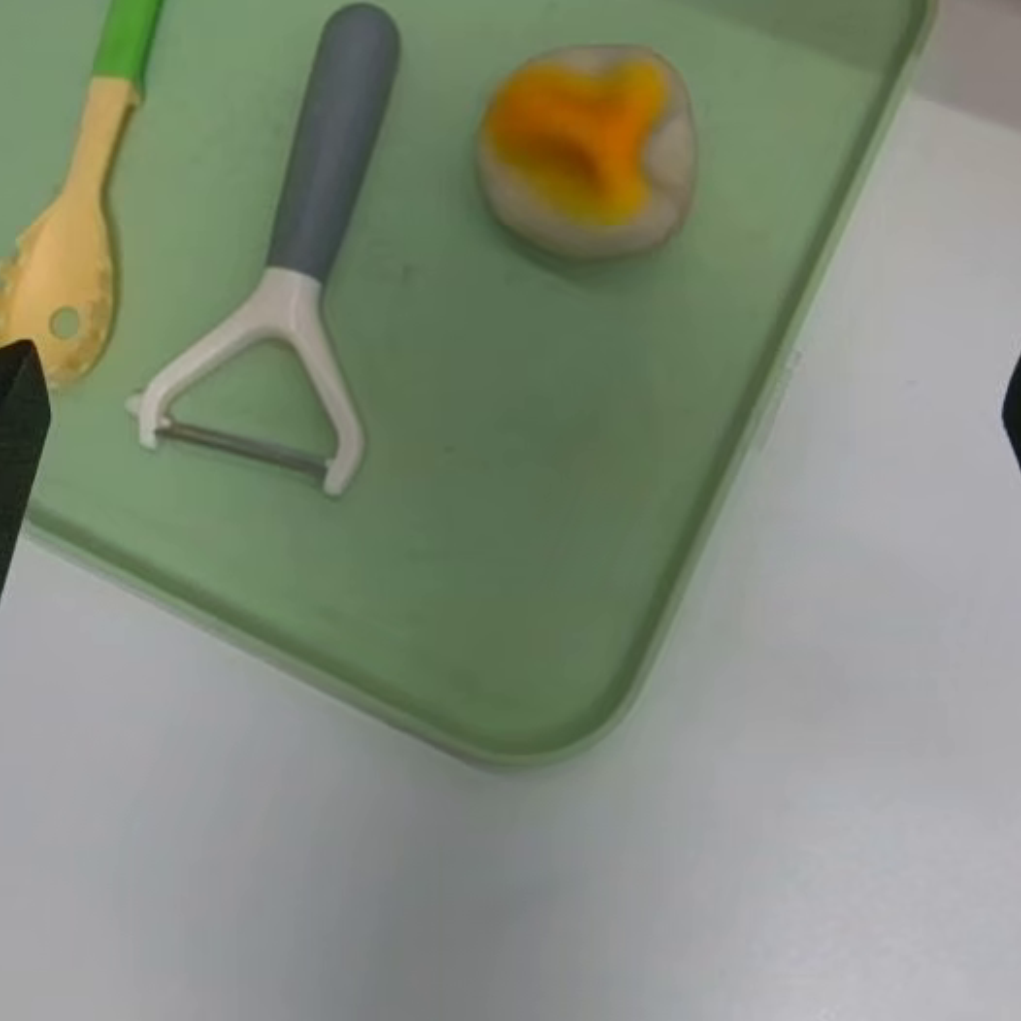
Is the food at (589, 129) too wide for the jaws at an opening of 3 centimetres? -> Yep
Which is it in the photo: is the peeler at (356, 45) to the left or to the right of the food at (589, 129)? -> Left
